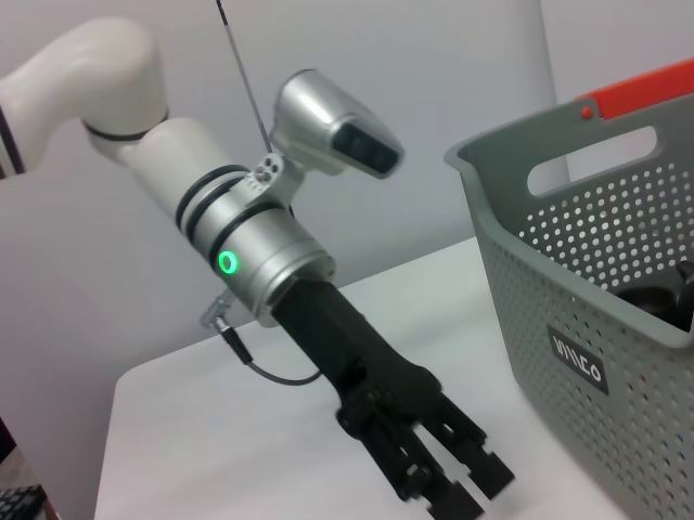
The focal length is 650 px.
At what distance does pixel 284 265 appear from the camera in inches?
15.57

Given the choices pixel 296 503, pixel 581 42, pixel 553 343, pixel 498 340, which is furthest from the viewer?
pixel 581 42

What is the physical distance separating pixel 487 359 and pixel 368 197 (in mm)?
316

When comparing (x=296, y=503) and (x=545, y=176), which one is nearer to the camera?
(x=296, y=503)

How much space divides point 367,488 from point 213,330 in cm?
38.5

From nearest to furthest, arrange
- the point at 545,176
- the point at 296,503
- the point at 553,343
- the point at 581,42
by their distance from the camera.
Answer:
the point at 553,343 → the point at 296,503 → the point at 581,42 → the point at 545,176

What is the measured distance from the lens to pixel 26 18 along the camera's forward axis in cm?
67.4

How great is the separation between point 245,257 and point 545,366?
0.644 feet

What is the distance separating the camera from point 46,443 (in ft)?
2.608

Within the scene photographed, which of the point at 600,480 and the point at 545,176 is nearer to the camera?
the point at 600,480

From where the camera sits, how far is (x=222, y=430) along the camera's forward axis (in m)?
0.582

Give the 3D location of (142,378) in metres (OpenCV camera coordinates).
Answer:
(-0.231, 0.126, 0.725)

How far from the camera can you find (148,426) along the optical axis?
0.629 m

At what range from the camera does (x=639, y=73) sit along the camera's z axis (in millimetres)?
646

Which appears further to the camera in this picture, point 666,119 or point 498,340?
point 498,340

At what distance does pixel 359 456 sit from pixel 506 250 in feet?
0.686

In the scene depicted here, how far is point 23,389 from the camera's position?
768mm

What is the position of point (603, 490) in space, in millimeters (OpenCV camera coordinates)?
(149, 135, 396)

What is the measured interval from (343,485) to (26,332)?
1.517 ft

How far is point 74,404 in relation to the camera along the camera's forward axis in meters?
0.787

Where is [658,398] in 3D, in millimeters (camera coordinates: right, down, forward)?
(132, 58, 287)

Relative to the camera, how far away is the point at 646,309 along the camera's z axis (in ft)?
1.665

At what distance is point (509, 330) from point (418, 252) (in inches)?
15.36
